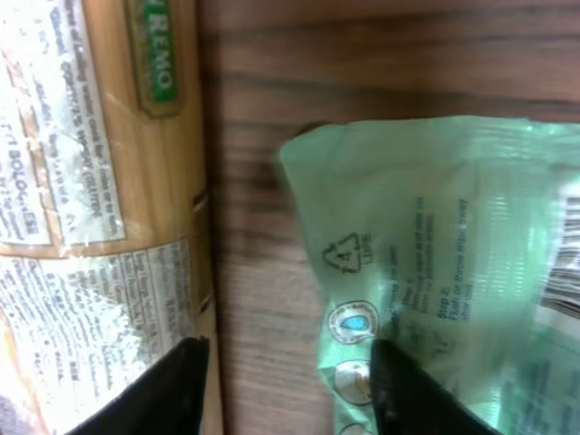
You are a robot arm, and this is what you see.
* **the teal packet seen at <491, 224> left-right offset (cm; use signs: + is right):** 4
